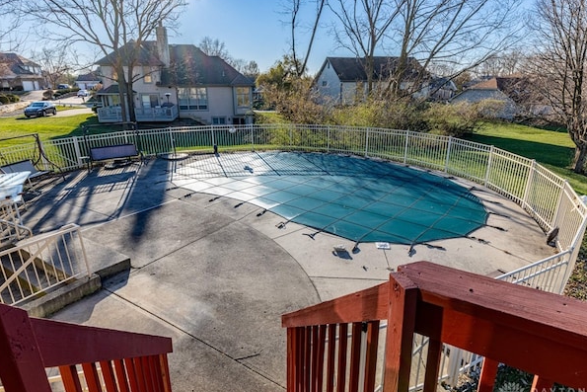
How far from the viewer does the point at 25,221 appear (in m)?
7.10

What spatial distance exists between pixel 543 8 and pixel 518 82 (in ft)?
18.6

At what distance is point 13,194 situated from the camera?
5583 mm

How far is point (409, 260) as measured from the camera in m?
5.74

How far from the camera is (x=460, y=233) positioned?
6865 mm

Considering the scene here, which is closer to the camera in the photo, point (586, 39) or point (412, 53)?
point (586, 39)

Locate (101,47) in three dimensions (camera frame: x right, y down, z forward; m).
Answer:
(-11.21, -8.62, 19.41)

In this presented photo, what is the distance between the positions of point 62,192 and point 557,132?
118 feet

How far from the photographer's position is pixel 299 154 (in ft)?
45.0

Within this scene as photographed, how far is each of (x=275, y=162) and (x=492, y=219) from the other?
23.9ft

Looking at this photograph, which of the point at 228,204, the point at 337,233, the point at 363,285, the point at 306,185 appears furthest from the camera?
the point at 306,185

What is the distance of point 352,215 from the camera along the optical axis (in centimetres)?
770

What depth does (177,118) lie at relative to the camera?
88.9 feet

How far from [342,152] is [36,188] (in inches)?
413

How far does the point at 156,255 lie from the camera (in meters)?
5.80

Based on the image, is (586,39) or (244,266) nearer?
(244,266)

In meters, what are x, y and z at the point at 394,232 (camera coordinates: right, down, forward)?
(2.07, 0.75, 6.87)

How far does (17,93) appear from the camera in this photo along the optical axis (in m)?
49.1

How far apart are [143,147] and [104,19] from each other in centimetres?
1005

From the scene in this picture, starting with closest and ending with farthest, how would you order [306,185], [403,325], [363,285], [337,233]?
[403,325], [363,285], [337,233], [306,185]

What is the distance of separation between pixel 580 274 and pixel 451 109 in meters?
15.9

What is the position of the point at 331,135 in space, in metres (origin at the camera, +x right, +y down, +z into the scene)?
(1.62, -2.53, 14.03)

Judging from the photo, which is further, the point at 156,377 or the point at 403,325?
the point at 156,377
